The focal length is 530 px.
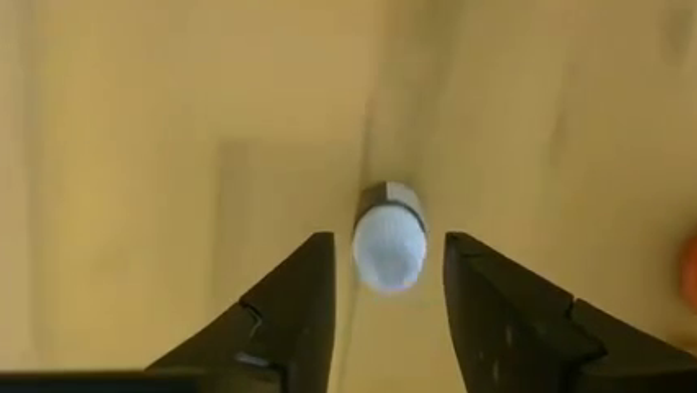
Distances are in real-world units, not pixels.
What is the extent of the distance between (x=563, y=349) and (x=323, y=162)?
106 millimetres

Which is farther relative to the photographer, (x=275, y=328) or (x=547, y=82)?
(x=547, y=82)

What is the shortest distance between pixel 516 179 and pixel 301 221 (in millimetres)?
66

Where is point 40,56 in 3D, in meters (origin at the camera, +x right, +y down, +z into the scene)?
(-0.093, -0.042, 0.157)

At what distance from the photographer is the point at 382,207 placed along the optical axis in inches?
5.24

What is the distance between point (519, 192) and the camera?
0.160m

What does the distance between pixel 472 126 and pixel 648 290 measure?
2.99 inches

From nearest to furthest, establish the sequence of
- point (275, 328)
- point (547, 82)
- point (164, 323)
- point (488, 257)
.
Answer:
point (275, 328) < point (488, 257) < point (547, 82) < point (164, 323)

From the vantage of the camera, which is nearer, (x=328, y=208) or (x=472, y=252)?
(x=472, y=252)

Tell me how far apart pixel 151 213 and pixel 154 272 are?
2.0 cm

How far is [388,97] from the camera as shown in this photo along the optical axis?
15.5 centimetres

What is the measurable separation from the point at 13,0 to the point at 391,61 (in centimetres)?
11.3

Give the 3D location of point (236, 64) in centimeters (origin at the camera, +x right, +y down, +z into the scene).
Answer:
(-3.3, -3.9, 15.5)

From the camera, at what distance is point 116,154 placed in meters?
0.163

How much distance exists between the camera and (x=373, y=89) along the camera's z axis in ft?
0.508

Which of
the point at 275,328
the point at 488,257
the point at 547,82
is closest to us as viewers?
the point at 275,328

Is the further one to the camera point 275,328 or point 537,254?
point 537,254

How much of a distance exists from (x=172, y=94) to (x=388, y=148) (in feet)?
0.219

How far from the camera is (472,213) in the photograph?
0.162 meters

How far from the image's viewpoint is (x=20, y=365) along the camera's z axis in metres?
0.182

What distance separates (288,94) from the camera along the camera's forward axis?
156 mm

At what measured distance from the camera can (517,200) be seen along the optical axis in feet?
0.528

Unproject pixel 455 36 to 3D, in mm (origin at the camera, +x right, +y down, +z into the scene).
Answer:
(31, -46, 150)
